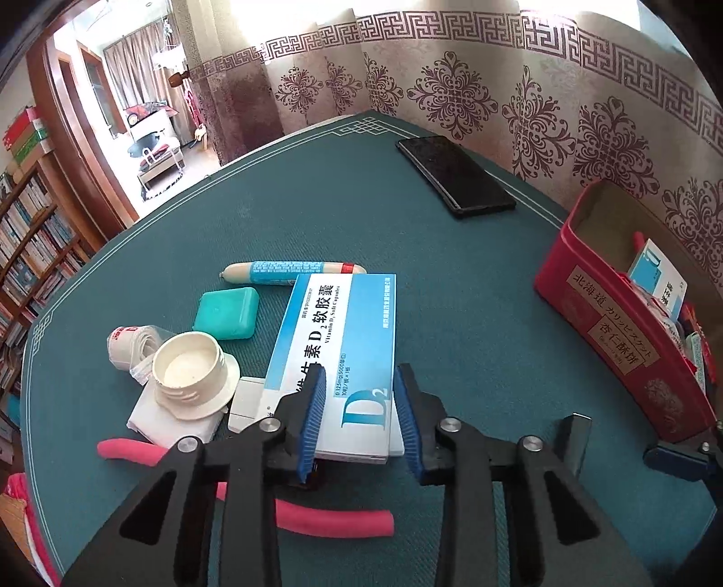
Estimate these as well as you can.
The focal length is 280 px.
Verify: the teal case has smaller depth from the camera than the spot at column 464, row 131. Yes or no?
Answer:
yes
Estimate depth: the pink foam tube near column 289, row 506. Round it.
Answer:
4 inches
